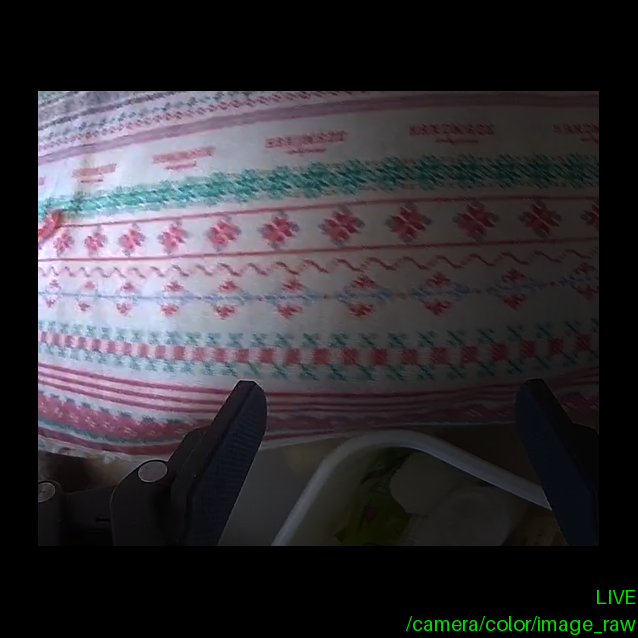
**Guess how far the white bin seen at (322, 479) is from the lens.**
approximately 19.4cm

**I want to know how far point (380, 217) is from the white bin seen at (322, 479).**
approximately 12.5cm

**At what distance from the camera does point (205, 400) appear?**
approximately 16.8cm

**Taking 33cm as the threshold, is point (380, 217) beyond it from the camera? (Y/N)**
N

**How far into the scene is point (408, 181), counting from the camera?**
approximately 16.5cm

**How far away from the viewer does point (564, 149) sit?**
approximately 15.0cm

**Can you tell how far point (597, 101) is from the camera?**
approximately 14.9cm

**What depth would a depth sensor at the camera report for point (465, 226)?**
approximately 15.5cm

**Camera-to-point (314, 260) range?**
approximately 16.9cm

